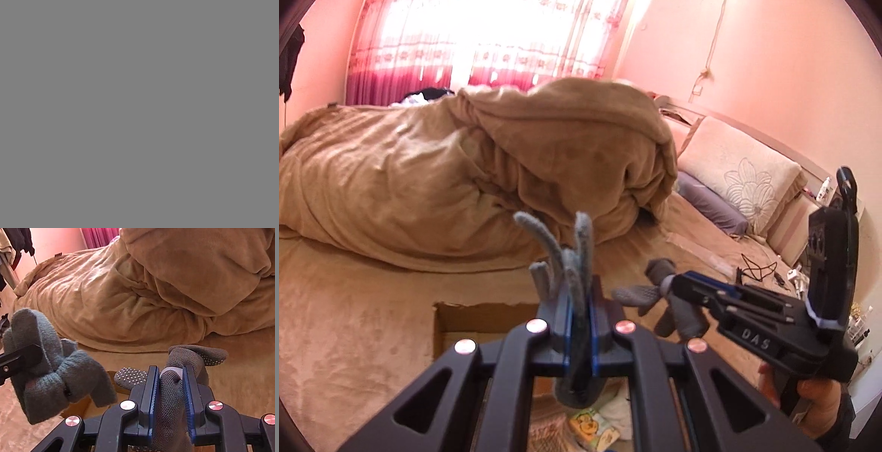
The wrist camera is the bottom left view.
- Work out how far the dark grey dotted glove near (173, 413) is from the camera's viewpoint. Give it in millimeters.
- 117 mm
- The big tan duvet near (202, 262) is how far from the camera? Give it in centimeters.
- 25.1 cm
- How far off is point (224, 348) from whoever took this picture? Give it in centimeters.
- 40.5 cm
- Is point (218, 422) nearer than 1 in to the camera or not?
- no
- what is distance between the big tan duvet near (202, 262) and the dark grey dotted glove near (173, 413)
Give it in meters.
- 0.229 m
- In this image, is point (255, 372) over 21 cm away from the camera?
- yes
